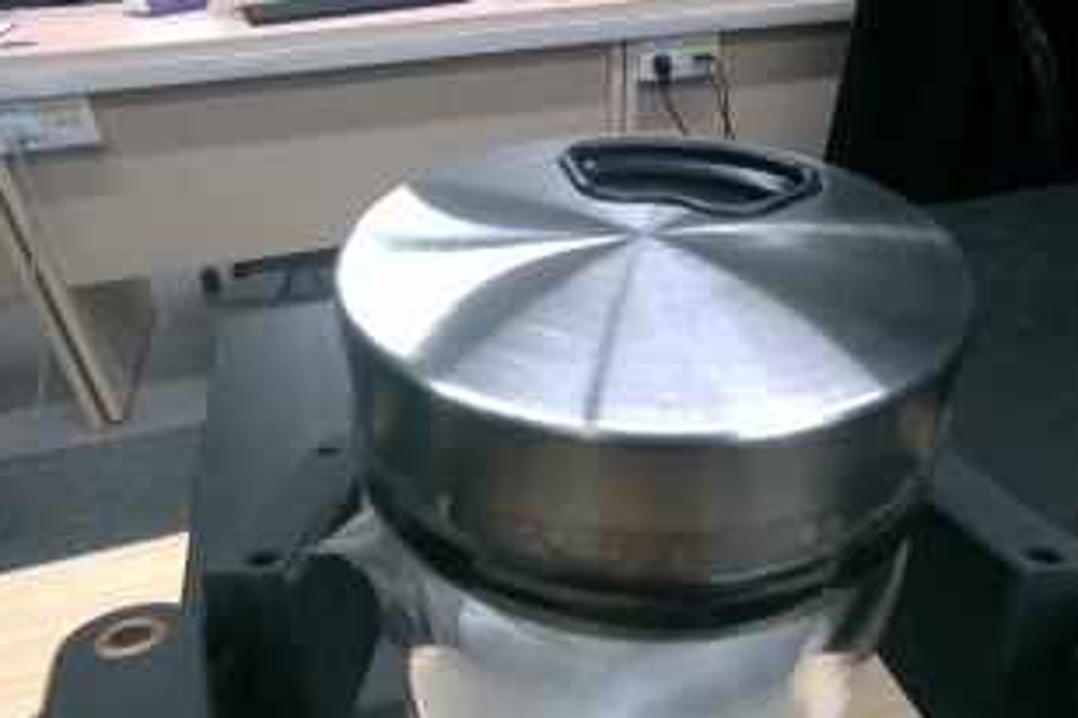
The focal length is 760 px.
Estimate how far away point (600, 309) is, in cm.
6.2
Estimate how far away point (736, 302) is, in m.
0.063
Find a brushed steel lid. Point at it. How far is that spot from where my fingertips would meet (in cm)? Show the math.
Where the fingertips would meet: pixel (625, 464), depth ≈ 11.2 cm
Brushed steel lid: pixel (656, 313), depth ≈ 6.2 cm
Forward = object depth - fingertip depth = 6.2 - 11.2 = -5.0 cm
Right of the fingertips ≈ -0.2 cm
Down from the fingertips ≈ -1.5 cm
Total distance = √(forward² + right² + down²) = √((-5.0)² + (-0.2)² + (-1.5)²) = 5.2 cm
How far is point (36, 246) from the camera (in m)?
1.391
